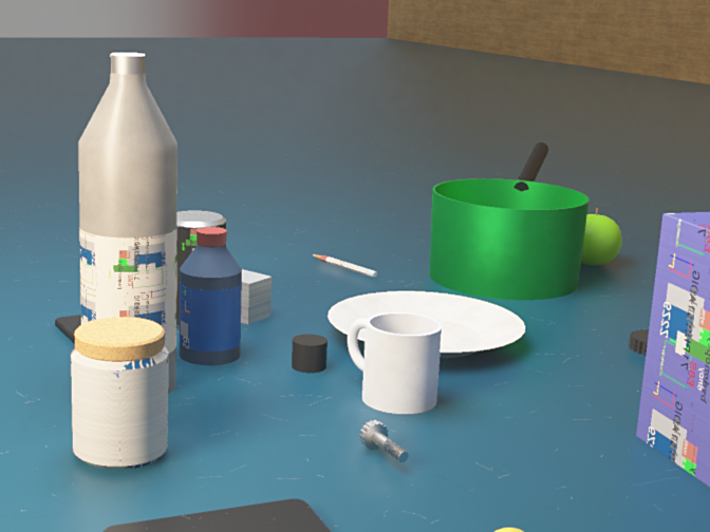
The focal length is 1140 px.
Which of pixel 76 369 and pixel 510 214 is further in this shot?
pixel 510 214

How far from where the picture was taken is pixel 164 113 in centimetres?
291.2

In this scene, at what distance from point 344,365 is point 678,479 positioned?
0.359 meters

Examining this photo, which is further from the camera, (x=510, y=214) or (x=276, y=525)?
(x=510, y=214)

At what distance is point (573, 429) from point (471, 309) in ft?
1.013

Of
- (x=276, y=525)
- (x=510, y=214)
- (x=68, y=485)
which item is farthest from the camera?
(x=510, y=214)

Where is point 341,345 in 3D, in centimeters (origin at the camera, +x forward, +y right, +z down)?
(121.7, -1.4, 8.5)

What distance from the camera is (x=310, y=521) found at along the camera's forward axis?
2.674ft

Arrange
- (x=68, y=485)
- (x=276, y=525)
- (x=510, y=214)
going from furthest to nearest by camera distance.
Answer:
(x=510, y=214)
(x=68, y=485)
(x=276, y=525)

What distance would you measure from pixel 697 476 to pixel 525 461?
138 mm

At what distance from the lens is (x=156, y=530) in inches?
31.12

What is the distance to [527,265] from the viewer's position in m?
1.404

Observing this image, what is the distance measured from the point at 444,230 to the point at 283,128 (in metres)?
1.367

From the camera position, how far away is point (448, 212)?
142.9cm

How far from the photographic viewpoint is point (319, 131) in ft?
8.931

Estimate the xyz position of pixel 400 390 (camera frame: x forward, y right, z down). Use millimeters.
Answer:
(1035, 42, 113)

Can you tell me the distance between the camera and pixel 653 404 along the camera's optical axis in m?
0.992

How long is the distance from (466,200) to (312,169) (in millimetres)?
708

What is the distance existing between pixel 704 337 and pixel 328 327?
1.536 ft

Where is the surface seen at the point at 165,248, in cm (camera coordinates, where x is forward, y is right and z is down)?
(101.7, -17.1, -1.6)

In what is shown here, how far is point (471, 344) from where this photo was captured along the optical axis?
4.031 ft

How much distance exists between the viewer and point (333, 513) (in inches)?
33.34
